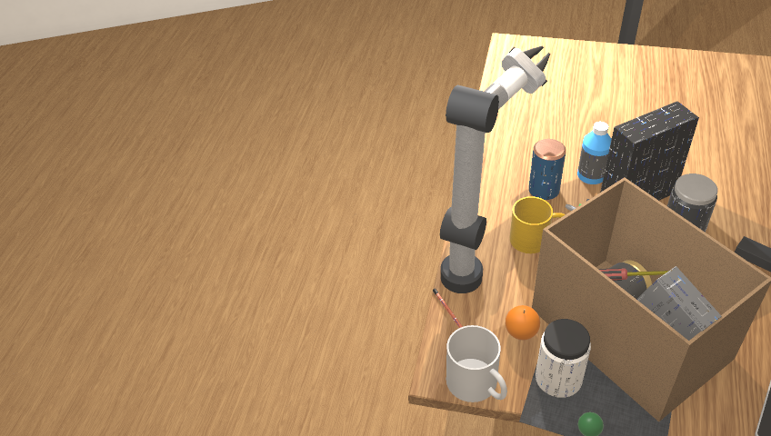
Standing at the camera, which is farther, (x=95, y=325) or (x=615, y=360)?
(x=95, y=325)

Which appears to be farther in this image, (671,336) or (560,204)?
(560,204)

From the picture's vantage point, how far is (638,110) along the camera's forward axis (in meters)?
1.884

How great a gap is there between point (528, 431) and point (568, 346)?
1057 millimetres

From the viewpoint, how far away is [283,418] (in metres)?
2.313

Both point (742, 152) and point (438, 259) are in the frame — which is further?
point (438, 259)

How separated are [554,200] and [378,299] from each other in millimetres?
1038

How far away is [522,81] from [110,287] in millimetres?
1707

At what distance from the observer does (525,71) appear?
1.598 metres

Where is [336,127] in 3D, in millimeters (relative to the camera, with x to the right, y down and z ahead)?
(-198, -368, 3229)

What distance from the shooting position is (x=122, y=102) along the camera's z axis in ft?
11.193

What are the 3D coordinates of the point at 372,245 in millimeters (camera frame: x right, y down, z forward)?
(-46, 97, 2770)

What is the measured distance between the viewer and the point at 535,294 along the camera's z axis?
1.450m

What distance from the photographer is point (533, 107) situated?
1.908 m

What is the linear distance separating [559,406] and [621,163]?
50.3 centimetres

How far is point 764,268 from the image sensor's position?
5.021 ft

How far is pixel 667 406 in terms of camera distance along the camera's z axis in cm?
129.2
